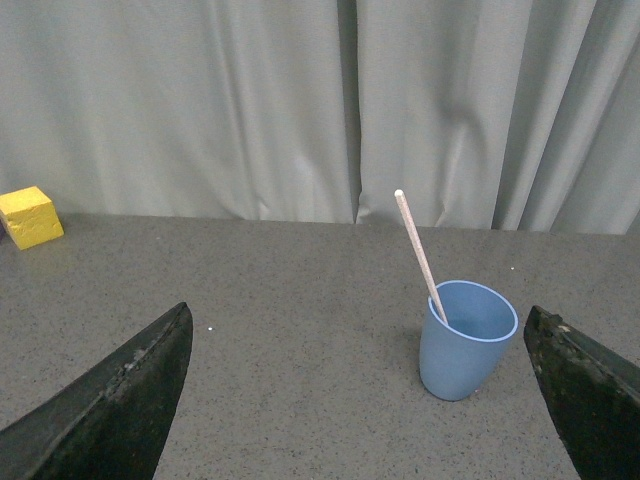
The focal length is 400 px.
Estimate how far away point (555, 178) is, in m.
0.65
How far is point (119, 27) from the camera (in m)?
0.50
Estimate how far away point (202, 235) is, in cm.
63.6
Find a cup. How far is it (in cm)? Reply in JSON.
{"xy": [466, 338], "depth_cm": 32.4}
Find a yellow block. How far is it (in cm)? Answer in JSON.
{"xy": [30, 216], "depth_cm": 56.1}
